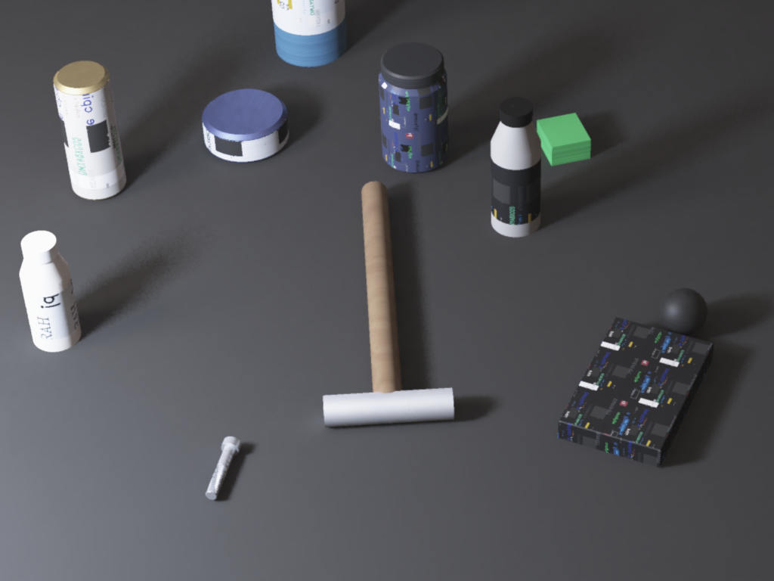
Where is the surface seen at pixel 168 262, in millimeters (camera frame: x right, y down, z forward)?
(-205, -27, 1894)

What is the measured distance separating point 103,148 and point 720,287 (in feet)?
1.959

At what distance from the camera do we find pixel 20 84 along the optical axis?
2.121 meters

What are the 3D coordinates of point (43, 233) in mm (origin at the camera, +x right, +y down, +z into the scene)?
(-300, -50, 1759)

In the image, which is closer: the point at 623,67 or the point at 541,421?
the point at 541,421

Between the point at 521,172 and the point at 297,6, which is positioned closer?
the point at 521,172

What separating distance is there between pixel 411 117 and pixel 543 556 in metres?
0.508

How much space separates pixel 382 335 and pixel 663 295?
266 millimetres

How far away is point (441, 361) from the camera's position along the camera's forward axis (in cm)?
177.7

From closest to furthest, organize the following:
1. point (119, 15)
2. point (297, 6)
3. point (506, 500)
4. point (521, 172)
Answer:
point (506, 500)
point (521, 172)
point (297, 6)
point (119, 15)

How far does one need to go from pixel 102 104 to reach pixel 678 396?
2.003 ft

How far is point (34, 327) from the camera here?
1.796m

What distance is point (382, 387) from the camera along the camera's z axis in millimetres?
1720

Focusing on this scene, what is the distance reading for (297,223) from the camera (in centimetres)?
193.0

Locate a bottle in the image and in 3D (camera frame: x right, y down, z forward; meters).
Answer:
(48, 293), at (-0.296, 0.003, 1.762)

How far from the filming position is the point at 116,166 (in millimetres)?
1952

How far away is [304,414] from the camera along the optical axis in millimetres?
1735

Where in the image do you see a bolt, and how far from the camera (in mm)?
[223,465], 1676 mm

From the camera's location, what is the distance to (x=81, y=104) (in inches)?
74.30
